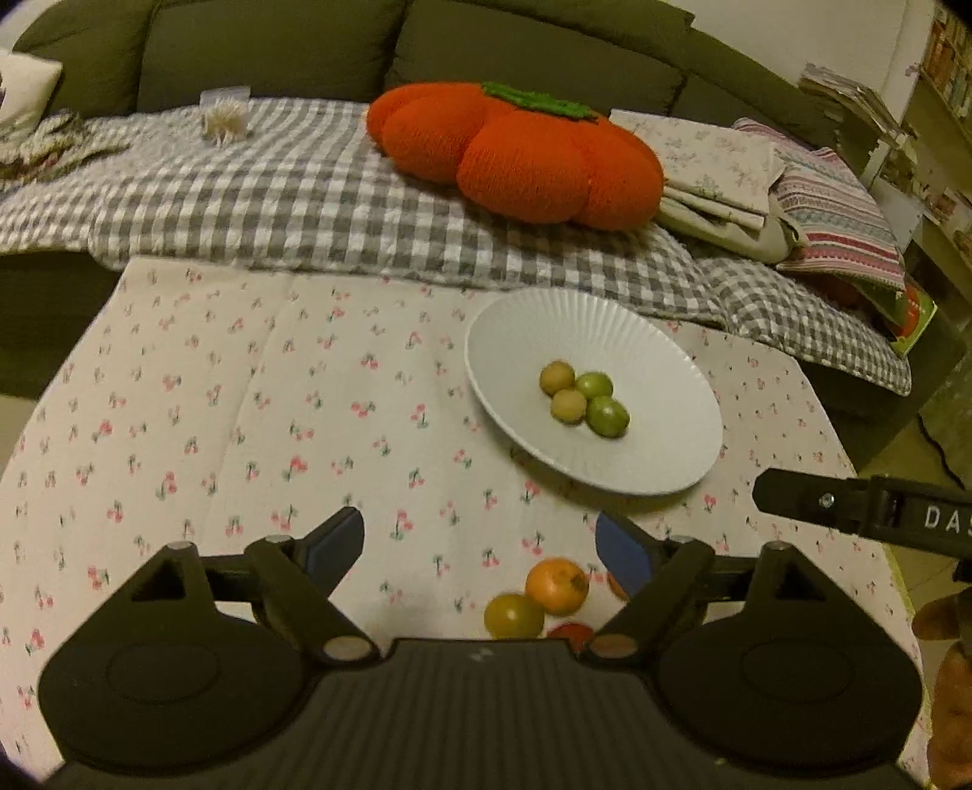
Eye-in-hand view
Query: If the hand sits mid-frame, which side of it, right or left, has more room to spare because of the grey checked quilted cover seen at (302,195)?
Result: right
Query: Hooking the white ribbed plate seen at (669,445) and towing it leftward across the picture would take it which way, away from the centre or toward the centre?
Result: toward the centre
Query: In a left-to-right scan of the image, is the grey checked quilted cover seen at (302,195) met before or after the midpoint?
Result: before
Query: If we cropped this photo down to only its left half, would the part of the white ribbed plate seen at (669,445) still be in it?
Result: no
